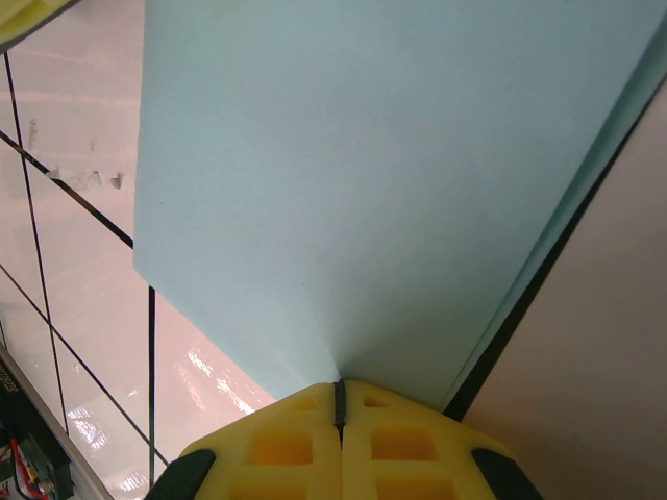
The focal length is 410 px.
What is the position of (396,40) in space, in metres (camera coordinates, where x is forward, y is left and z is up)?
(0.064, -0.010, 0.033)

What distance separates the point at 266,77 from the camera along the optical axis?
0.269 feet

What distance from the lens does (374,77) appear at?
0.223 feet

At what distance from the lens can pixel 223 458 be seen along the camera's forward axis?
61 mm

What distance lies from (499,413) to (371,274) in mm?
34

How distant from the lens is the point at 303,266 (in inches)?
3.59

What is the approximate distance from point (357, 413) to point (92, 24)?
0.411 feet

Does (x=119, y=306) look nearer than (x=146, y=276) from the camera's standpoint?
No

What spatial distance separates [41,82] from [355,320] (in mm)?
146

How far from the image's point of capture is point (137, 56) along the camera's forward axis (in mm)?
107

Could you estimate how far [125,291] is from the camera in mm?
154

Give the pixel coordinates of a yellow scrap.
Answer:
(25,17)

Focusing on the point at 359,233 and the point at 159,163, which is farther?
the point at 159,163

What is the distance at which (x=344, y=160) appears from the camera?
0.251ft

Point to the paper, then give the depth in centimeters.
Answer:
(365, 177), 7.5 centimeters

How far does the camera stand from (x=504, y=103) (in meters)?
0.06

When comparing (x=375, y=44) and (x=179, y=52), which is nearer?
(x=375, y=44)

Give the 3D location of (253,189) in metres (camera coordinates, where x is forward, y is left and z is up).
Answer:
(0.094, 0.018, 0.015)

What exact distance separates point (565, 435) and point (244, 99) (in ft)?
0.28
